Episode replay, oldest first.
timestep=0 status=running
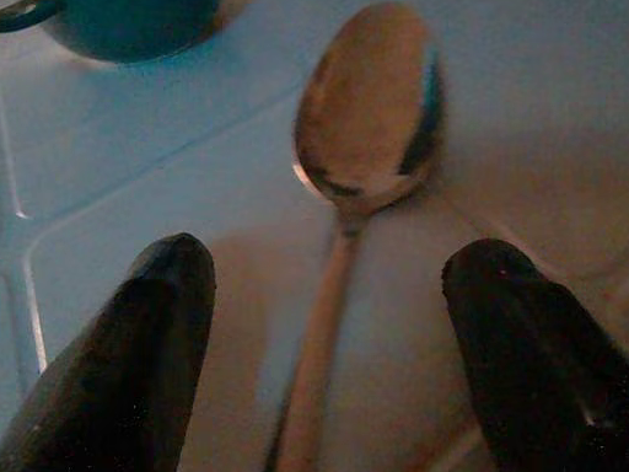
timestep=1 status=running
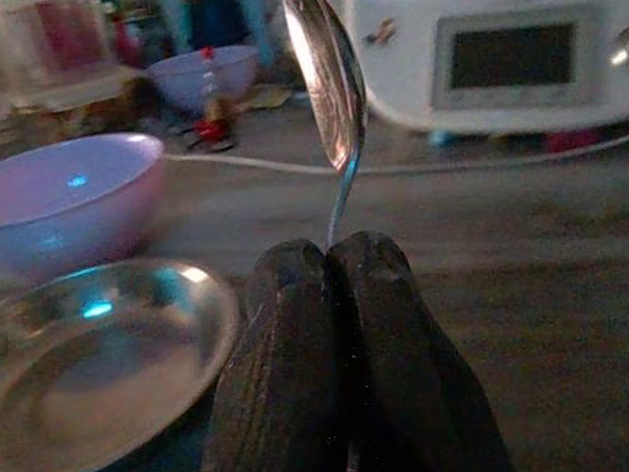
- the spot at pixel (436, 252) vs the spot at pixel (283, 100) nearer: the spot at pixel (436, 252)
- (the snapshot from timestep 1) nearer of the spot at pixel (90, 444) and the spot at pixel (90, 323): the spot at pixel (90, 444)
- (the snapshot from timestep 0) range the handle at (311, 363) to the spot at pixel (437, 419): 2.6 centimeters
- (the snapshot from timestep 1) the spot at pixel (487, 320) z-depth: 24.2 centimeters
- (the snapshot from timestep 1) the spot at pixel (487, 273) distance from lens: 27.3 centimeters
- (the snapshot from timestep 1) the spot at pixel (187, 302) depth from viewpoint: 25.8 centimeters
